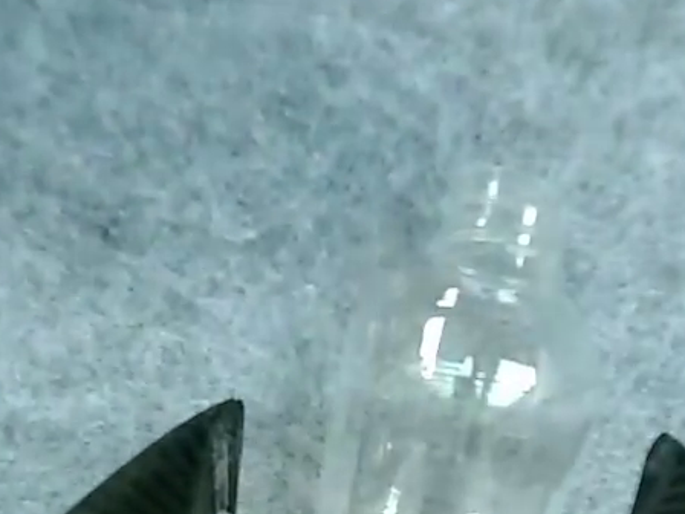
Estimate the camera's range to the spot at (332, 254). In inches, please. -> Approx. 4.9 inches
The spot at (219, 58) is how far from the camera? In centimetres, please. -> Approx. 11.1 centimetres
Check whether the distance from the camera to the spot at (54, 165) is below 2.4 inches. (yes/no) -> No
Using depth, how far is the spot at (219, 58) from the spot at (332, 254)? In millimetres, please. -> Approx. 38 millimetres
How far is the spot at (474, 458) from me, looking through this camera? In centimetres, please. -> Approx. 13.4 centimetres
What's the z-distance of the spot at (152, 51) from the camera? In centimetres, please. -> Approx. 11.1 centimetres
